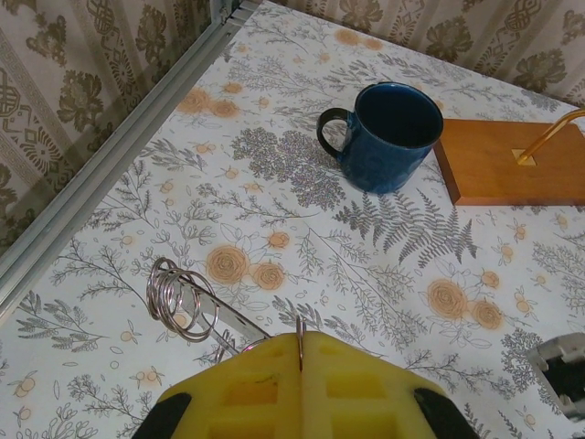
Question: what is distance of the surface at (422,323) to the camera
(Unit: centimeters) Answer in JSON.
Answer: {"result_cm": 33.3}

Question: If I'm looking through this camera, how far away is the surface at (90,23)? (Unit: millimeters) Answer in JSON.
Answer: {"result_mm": 365}

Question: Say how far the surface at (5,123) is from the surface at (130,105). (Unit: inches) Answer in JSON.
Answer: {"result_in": 6.9}

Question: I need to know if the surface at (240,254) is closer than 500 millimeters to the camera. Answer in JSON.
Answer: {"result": true}

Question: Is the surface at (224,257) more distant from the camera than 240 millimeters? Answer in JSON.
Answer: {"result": true}

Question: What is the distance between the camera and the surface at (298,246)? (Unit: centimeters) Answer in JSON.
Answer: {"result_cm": 35.6}

